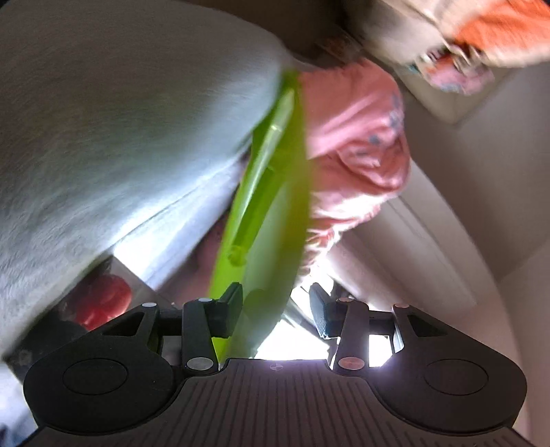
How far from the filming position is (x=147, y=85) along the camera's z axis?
0.343ft

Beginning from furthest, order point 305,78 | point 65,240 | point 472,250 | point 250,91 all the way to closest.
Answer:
point 472,250, point 305,78, point 250,91, point 65,240

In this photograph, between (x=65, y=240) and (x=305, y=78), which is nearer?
(x=65, y=240)

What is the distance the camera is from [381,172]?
0.504m

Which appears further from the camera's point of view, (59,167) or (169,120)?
(169,120)

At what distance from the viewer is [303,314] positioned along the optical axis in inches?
49.54

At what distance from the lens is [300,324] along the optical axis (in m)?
1.222

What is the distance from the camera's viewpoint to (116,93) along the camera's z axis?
9.1 cm

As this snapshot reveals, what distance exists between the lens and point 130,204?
0.171m

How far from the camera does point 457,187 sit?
4.923 feet

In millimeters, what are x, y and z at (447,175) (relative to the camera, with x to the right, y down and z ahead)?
(1172, -385, 1481)

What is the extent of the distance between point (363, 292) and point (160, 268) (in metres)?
1.196

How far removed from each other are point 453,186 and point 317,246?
132.9 cm

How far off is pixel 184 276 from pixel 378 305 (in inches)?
44.11

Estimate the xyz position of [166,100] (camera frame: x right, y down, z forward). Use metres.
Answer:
(-0.063, -0.074, 0.124)

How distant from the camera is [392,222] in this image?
1.508 meters

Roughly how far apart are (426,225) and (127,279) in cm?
163.7
